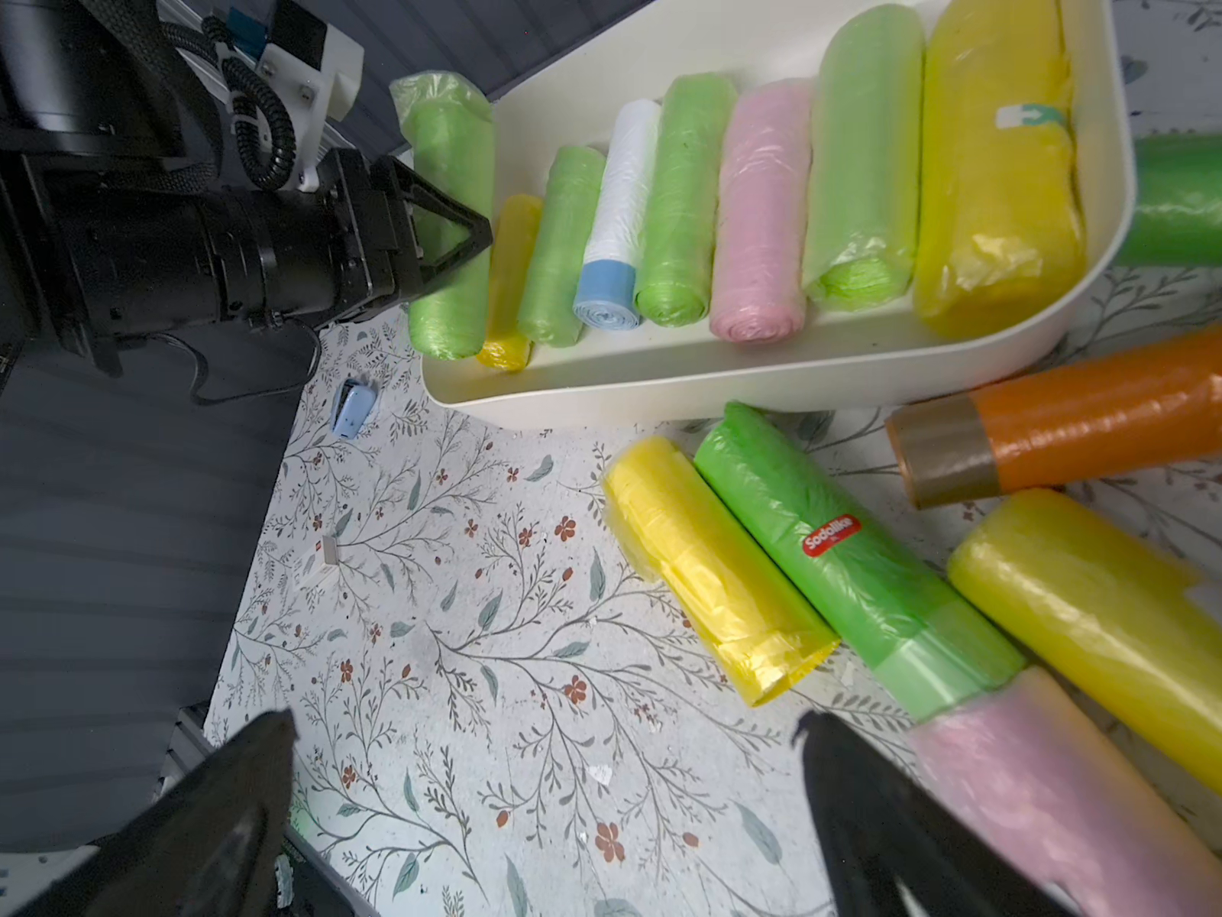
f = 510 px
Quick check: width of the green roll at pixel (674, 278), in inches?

About 1.6 inches, judging by the image.

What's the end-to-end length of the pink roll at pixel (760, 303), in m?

I'd put the pink roll at pixel (760, 303) at 0.140 metres.

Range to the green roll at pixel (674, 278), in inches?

Roughly 11.9 inches from the viewpoint.

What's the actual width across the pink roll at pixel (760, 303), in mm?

Just about 46 millimetres.

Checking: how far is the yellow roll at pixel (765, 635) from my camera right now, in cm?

Maybe 22.3 centimetres.

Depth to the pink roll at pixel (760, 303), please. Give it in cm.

26.9 centimetres from the camera.

